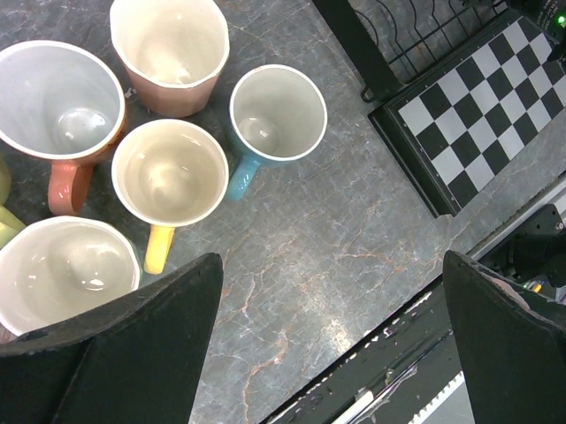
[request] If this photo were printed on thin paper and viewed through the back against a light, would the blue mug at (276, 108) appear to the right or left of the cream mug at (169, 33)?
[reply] Left.
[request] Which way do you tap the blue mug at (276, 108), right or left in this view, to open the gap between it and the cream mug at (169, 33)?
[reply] Right.
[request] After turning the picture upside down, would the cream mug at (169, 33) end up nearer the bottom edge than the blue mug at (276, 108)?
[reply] Yes.
